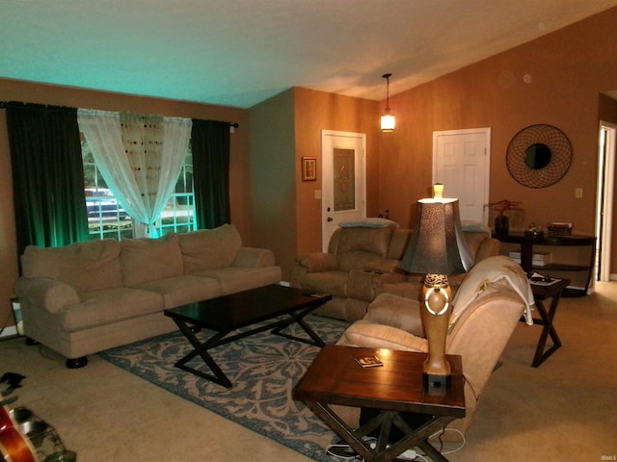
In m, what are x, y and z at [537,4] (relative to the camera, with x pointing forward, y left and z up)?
(4.89, -2.29, 2.27)

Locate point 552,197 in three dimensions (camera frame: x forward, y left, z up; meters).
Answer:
(6.11, -3.04, 0.41)

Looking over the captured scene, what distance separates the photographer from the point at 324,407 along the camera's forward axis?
2.11 meters

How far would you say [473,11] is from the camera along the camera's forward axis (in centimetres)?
468

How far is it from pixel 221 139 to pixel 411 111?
112 inches

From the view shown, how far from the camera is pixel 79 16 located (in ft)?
11.5

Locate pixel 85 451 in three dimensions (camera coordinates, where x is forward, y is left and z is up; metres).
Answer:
(2.61, 1.19, -1.18)

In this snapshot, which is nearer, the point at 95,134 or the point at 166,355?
the point at 166,355

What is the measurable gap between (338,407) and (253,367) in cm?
118

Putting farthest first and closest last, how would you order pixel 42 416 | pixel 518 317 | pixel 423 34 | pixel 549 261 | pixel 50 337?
1. pixel 549 261
2. pixel 423 34
3. pixel 50 337
4. pixel 42 416
5. pixel 518 317

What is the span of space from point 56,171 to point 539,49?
568cm

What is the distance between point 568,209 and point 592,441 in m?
4.03

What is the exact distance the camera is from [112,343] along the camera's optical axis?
399 cm

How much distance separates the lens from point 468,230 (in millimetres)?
4613

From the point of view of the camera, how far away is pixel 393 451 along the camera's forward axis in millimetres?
2068

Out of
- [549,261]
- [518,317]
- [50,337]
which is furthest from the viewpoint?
[549,261]

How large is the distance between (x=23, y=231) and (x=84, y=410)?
228cm

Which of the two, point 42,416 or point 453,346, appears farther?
point 42,416

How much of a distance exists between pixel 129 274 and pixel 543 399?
3623 millimetres

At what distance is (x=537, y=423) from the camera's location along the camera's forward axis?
9.27 ft

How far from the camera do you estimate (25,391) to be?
3.38 metres

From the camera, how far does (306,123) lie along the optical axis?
615cm

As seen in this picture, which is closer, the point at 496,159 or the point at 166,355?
the point at 166,355
